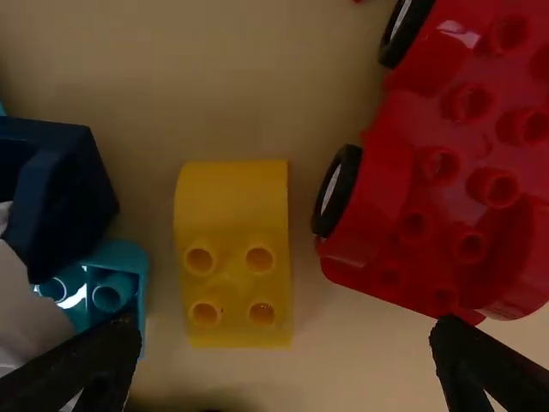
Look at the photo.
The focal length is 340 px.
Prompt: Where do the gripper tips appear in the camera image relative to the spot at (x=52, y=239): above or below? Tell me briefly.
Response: The gripper tips appear below the spot at (x=52, y=239) in the camera image.

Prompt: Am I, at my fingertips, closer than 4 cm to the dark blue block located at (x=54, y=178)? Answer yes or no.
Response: No.

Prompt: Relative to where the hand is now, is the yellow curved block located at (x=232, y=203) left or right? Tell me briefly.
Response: For the yellow curved block located at (x=232, y=203), it's left.

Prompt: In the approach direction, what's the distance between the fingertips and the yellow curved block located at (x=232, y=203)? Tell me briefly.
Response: Something like 1.3 cm.

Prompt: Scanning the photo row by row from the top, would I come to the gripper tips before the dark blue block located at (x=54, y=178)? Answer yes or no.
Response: No.

